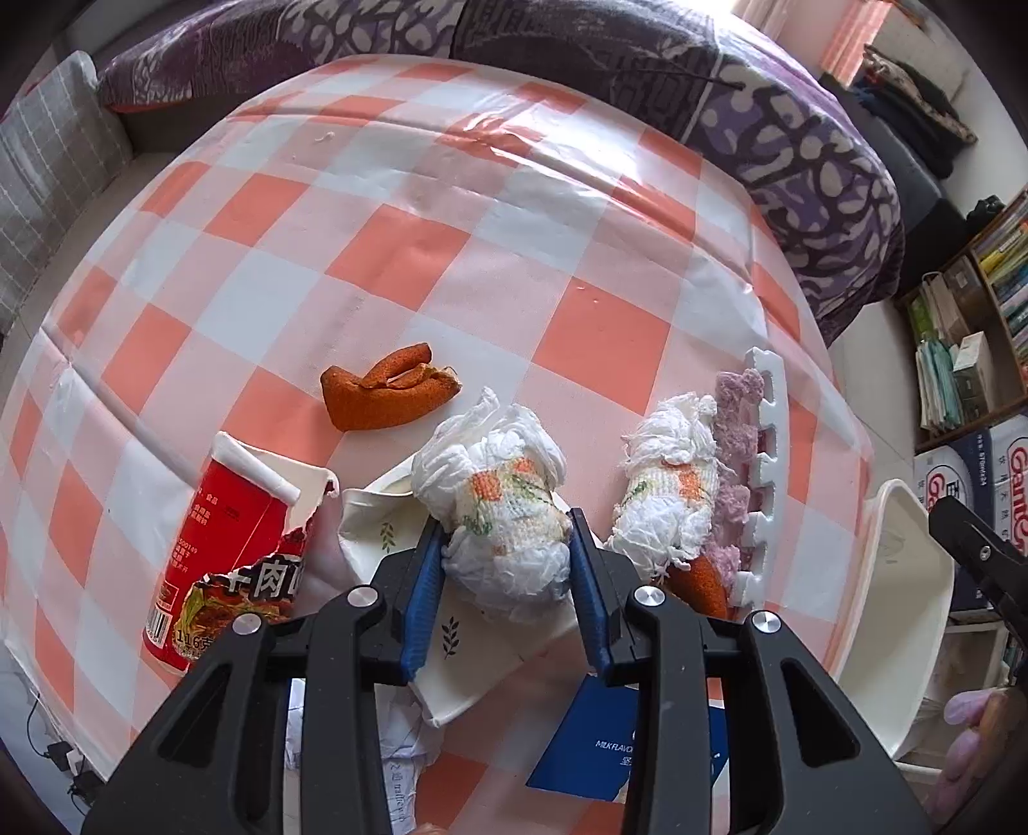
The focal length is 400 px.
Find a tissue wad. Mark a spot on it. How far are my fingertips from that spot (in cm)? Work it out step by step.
Where the fingertips would meet: at (505, 528), depth ≈ 13.1 cm
Tissue wad: at (501, 513), depth ≈ 9.6 cm
Forward = object depth - fingertip depth = 9.6 - 13.1 = -3.5 cm
Right of the fingertips ≈ -0.1 cm
Down from the fingertips ≈ -1.3 cm
Total distance = sqrt(forward^2 + right^2 + down^2) = sqrt((-3.5)^2 + (-0.1)^2 + (-1.3)^2) = 3.7 cm
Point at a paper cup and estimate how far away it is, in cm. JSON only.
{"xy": [462, 649], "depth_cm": 9.9}
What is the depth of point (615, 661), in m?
0.063
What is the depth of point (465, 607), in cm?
10.5
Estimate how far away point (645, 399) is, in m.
0.173
